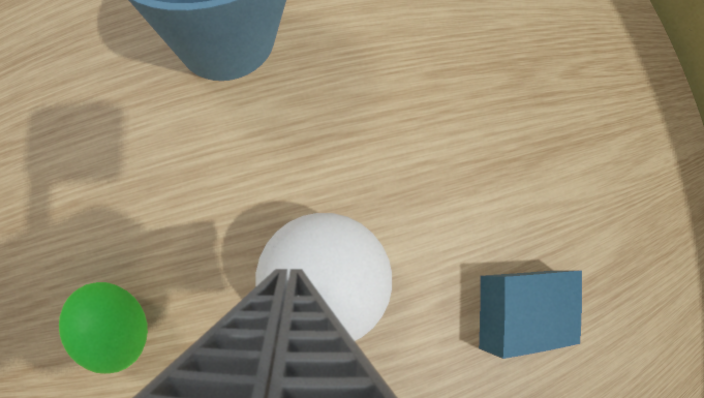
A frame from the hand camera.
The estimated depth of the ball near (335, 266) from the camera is one hundred thirty-five millimetres.
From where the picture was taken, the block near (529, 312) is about one hundred seventy-nine millimetres away.
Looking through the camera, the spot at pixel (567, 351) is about two hundred eight millimetres away.
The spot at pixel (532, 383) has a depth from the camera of two hundred one millimetres.
